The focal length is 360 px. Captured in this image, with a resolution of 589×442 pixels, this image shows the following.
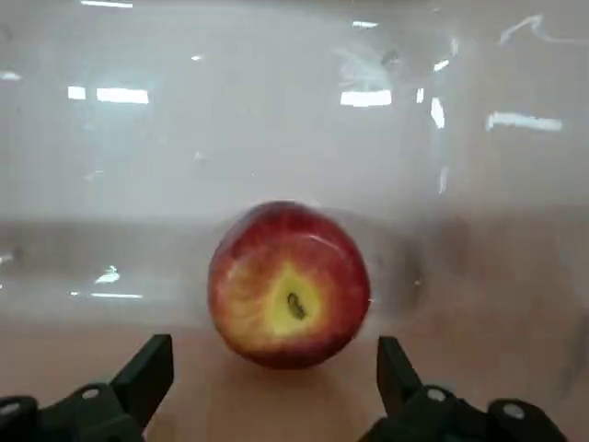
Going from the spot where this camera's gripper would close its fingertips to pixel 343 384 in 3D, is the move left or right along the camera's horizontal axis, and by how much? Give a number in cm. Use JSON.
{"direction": "right", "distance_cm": 3.4}

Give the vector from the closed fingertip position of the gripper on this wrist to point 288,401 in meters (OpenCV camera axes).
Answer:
(0.004, 0.042, 0.032)

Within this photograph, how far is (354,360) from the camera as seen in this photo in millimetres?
206

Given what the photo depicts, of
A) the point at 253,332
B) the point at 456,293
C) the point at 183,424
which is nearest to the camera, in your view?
the point at 253,332

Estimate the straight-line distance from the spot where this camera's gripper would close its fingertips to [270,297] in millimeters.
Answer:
28

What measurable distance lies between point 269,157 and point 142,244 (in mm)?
86

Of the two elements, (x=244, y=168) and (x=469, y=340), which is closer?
(x=244, y=168)

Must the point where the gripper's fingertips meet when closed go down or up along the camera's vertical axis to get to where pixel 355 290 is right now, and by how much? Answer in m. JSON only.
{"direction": "up", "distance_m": 0.025}

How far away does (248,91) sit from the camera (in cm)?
18.9

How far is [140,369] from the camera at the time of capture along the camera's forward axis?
112 millimetres

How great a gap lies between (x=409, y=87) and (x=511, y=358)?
17.5cm

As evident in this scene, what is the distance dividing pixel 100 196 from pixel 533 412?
0.206 meters

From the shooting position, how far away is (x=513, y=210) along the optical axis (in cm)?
19.8

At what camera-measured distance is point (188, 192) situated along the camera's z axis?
0.643 ft

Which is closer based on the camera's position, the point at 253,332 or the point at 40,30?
the point at 253,332

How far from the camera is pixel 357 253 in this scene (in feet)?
0.478

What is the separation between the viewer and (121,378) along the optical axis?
0.108m

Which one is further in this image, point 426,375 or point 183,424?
point 426,375

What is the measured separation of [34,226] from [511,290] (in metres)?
0.275

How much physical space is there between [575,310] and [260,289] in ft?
0.621

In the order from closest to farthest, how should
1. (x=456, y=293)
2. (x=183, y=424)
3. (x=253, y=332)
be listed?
(x=253, y=332)
(x=183, y=424)
(x=456, y=293)

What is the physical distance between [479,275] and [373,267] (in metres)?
0.063

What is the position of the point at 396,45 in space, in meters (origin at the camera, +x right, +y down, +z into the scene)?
(0.053, -0.096, 0.188)

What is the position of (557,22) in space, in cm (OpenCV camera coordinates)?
(13.1, -10.2, 17.8)

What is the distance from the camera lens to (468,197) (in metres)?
0.201

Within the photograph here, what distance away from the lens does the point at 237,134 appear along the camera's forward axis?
192 millimetres

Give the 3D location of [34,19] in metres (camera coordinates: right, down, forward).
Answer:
(-0.132, -0.104, 0.179)
